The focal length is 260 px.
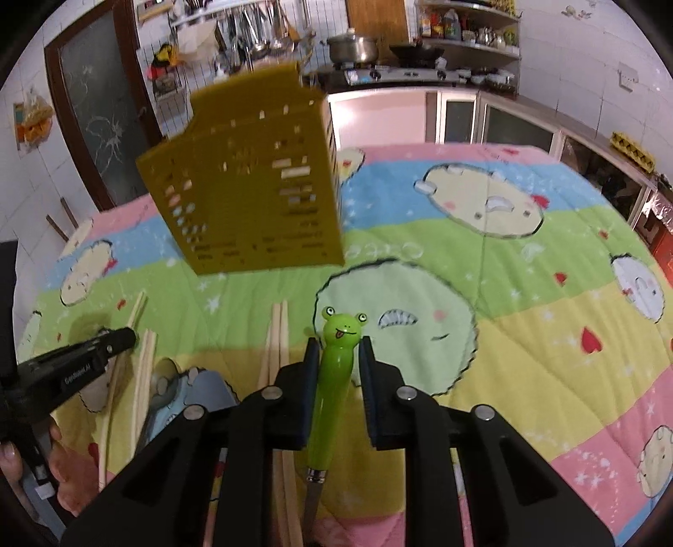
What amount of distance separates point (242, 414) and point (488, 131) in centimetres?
166.2

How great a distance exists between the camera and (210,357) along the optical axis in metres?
0.171

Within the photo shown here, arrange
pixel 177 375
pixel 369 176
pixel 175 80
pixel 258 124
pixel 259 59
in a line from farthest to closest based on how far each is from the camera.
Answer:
pixel 259 59 → pixel 175 80 → pixel 369 176 → pixel 177 375 → pixel 258 124

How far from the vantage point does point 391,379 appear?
0.281 ft

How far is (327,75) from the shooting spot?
3.317 ft

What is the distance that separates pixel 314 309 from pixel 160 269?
0.627 ft

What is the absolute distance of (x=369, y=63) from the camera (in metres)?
0.937

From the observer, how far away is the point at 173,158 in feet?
0.478

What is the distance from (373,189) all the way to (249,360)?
22.3 cm

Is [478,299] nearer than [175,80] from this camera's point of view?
Yes

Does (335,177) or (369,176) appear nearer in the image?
(335,177)

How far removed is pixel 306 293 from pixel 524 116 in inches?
56.14

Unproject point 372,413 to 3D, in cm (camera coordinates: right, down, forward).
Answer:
(1.1, 4.1, 7.0)

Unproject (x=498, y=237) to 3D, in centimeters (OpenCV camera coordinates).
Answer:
(15.4, -3.7, 21.1)

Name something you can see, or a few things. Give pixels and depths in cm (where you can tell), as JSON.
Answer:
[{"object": "green frog-handled knife", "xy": [332, 379], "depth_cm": 10.8}, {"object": "pot", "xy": [353, 46]}]

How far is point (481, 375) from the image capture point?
5.45 inches

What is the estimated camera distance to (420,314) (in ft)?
0.574

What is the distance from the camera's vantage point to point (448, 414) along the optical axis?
0.219 feet
